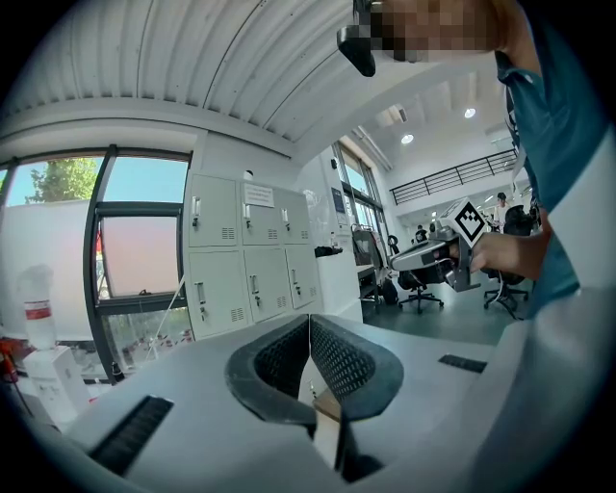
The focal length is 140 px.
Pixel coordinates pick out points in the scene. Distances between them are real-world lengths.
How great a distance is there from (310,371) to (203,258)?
1.139 m

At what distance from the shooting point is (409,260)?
241mm

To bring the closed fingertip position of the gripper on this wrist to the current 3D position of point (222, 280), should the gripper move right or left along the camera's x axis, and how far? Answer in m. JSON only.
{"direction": "left", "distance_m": 0.472}

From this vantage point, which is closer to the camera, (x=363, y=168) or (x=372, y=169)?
(x=363, y=168)

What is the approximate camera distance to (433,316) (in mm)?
1484

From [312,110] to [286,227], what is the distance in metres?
1.641

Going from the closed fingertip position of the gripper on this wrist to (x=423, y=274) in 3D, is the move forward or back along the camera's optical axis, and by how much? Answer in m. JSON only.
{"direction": "forward", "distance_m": 0.147}

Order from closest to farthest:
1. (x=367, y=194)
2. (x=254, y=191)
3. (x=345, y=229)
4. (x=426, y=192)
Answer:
1. (x=254, y=191)
2. (x=345, y=229)
3. (x=367, y=194)
4. (x=426, y=192)

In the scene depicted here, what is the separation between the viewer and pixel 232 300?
28.64 inches

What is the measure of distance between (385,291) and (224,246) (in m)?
2.611

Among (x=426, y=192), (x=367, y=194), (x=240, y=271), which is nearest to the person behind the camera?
(x=240, y=271)

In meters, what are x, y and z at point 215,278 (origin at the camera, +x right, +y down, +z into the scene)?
(-0.496, 0.183, 0.691)

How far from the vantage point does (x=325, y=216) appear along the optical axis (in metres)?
1.659

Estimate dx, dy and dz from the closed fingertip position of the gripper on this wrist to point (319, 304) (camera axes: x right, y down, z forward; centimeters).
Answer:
(8.8, 45.3, 105.4)

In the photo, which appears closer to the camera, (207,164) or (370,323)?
(207,164)

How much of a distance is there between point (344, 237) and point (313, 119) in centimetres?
183.4

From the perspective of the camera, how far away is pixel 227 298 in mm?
714

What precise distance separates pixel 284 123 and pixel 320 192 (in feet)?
3.767

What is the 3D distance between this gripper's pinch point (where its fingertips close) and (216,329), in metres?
0.819

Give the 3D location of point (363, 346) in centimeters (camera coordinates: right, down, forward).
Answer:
(2.9, 5.3, 6.3)

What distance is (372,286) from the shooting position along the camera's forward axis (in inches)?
82.75

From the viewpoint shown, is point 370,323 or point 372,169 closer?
point 370,323

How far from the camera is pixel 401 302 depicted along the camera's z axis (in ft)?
6.830

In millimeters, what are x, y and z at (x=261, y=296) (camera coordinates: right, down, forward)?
(-287, 320, 849)

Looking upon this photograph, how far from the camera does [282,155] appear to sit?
189.2 cm

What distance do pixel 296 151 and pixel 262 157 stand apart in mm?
585

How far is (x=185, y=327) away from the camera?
39.92 inches
